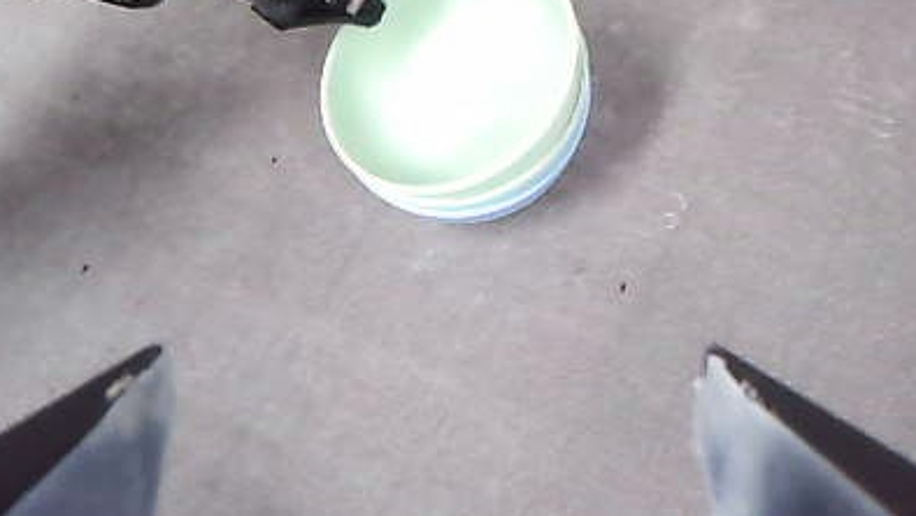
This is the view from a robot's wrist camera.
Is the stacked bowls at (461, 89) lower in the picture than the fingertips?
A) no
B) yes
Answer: A
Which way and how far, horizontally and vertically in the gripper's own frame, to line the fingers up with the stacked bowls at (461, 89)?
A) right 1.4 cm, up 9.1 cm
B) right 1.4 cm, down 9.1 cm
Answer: B
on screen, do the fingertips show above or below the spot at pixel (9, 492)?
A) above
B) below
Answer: A
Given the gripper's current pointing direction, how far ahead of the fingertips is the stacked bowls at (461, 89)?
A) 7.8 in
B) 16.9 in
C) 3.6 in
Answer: B
